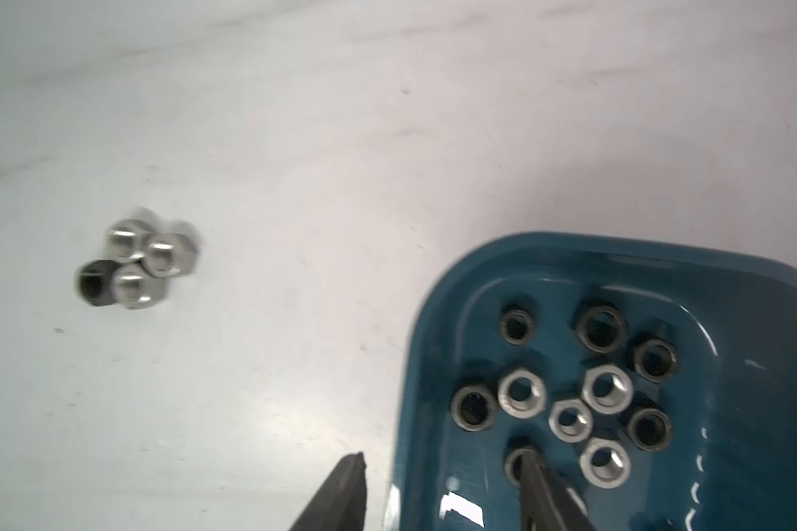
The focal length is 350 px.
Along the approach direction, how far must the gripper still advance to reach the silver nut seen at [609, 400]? 68 mm
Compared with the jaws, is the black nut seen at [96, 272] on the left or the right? left
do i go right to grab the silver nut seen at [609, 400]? yep
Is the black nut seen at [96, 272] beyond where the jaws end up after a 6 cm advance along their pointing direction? yep
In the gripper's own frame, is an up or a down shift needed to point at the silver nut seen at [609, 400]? down
